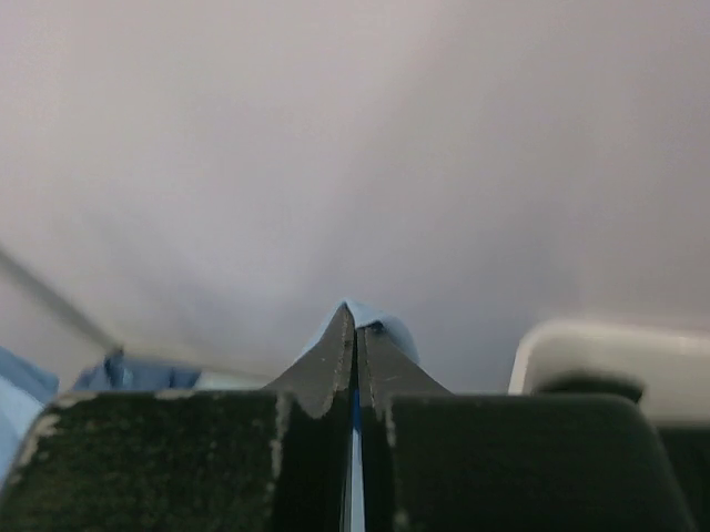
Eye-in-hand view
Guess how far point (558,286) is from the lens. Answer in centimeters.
36.3 centimeters

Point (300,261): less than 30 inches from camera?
yes

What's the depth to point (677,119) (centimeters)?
24.4 centimeters

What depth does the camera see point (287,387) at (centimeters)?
8.2 centimeters

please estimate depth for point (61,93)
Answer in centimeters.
40.0 centimeters

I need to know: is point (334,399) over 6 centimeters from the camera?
yes

